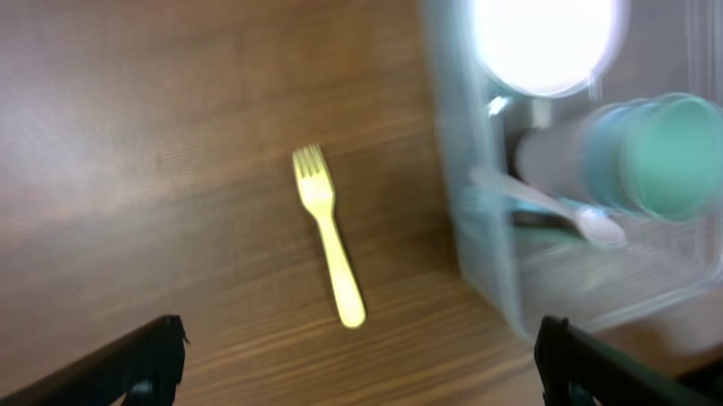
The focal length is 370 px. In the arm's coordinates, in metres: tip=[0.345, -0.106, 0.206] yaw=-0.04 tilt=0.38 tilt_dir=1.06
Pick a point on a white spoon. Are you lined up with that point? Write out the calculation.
White spoon: pixel (599, 229)
Going straight down, the gripper lands at: (314, 214)
Gap right in the picture ≈ 0.278 m
Gap up in the picture ≈ -0.020 m
Picture right, in the arm's axes = (cos(yaw), sin(yaw)) = (cos(-0.04), sin(-0.04)) = (0.999, -0.040)
Picture up, in the arm's axes = (-sin(yaw), cos(yaw)) = (0.040, 0.999)
Move = gap right · picture right + gap up · picture up = 0.278 · (0.999, -0.040) + (-0.020) · (0.040, 0.999) = (0.277, -0.031) m
Target = tip + move = (0.345, -0.106) + (0.277, -0.031) = (0.622, -0.137) m
Length of the move = √(0.277² + (-0.031)²) = 0.279 m
Lined up (within 0.02 m)? 0.279 ≥ 0.02, so no
